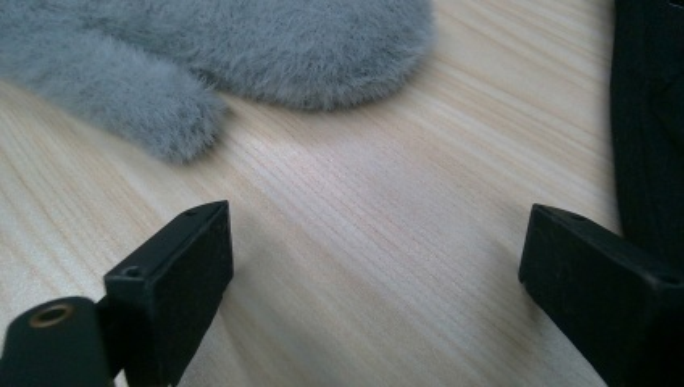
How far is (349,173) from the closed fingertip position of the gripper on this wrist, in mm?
16

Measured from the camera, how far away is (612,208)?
0.113m

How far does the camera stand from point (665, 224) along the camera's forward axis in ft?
0.341

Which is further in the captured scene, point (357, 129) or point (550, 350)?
point (357, 129)

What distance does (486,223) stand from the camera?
0.363 feet

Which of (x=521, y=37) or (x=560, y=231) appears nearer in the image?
(x=560, y=231)

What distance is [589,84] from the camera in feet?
0.454

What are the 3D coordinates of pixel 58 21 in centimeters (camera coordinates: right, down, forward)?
(-10.5, -6.4, 12.9)

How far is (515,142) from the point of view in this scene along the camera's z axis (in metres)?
0.125

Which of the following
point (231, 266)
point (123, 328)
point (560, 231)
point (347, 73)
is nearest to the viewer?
point (123, 328)

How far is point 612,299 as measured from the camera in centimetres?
6.3

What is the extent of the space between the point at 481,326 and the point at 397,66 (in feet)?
0.304

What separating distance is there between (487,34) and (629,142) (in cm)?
7.1

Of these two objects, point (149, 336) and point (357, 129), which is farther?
point (357, 129)

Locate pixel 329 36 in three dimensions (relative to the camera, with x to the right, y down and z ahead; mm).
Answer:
(-4, -55, 123)

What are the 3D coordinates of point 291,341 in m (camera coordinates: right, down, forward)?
(-0.013, 0.040, 0.094)

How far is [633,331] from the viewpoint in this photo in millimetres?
59

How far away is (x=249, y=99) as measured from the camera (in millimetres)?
134

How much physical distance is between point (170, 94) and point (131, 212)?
4.1 cm

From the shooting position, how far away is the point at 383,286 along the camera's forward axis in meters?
0.101

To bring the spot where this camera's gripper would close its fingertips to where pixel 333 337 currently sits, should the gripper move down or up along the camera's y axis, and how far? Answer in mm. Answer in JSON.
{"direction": "down", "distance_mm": 33}

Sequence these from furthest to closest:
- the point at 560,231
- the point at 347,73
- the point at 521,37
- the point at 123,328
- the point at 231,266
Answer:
the point at 521,37, the point at 347,73, the point at 231,266, the point at 560,231, the point at 123,328

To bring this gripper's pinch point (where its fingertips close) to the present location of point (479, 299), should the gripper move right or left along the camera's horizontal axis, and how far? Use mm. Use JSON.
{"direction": "right", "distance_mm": 31}

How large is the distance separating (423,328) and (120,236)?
9.5 cm

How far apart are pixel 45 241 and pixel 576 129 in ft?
0.598

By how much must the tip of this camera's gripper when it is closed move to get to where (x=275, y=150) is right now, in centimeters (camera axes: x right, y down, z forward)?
(-3.2, -2.1, 1.0)

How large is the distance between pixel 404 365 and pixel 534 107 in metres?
0.105
